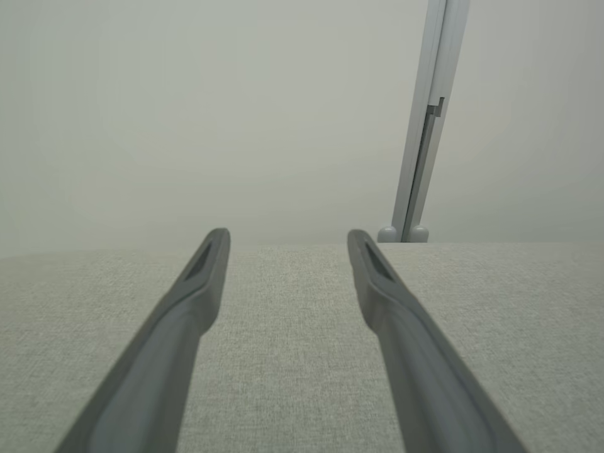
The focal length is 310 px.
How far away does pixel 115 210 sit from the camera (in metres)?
0.639

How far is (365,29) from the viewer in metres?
0.505

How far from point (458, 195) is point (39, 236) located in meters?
0.918

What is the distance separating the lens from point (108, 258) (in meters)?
0.343

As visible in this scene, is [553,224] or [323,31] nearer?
[323,31]

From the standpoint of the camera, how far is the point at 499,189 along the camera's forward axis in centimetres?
66.1

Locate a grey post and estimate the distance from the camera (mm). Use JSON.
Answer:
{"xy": [421, 163], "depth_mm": 633}

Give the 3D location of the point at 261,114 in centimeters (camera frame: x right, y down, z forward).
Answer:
(-7.4, -20.6, 56.1)

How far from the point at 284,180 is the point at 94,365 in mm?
470

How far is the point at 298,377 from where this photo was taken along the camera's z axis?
0.202 m

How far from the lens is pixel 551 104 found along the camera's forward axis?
577 mm

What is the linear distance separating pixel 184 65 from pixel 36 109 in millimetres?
293

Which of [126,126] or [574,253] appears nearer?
[574,253]

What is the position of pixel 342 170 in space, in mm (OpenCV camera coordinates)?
(82, -113, 620)

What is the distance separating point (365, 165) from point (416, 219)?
0.178 meters

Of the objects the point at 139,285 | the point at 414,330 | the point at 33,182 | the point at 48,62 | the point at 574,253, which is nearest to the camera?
the point at 414,330

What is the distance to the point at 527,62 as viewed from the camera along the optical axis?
1.771 ft

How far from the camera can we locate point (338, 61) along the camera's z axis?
52.6 centimetres
